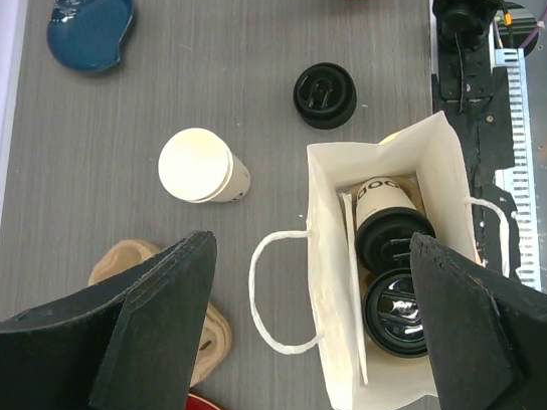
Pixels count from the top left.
The lid at column 325, row 98 sits 0.425 m from the gripper's fingertips.
The bag at column 370, row 382 sits 0.255 m from the gripper's fingertips.
